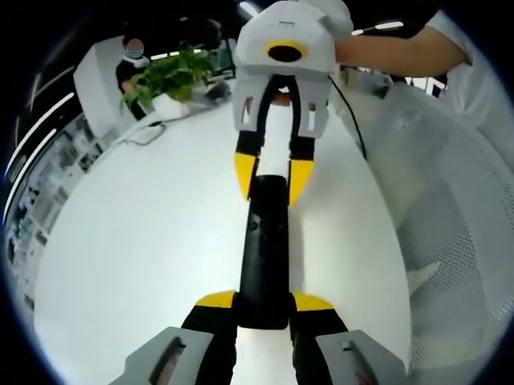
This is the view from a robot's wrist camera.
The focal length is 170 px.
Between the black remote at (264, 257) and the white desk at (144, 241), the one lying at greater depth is the white desk.
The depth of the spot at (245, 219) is 20 centimetres.
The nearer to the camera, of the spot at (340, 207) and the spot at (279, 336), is the spot at (279, 336).
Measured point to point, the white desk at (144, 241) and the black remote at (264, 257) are 19 centimetres apart.
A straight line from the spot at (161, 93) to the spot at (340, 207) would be 61 centimetres long.
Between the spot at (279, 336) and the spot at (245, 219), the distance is 14 centimetres.
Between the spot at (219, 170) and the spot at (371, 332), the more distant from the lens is the spot at (219, 170).
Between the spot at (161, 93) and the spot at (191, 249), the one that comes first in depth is the spot at (191, 249).
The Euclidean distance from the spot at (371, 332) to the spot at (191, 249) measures 22 centimetres.
